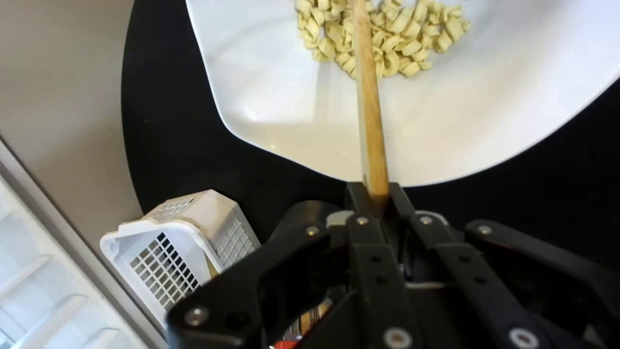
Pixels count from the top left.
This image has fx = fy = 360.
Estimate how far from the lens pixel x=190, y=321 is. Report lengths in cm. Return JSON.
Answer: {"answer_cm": 8.2}
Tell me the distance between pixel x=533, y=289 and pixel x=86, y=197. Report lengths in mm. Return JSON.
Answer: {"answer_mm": 659}
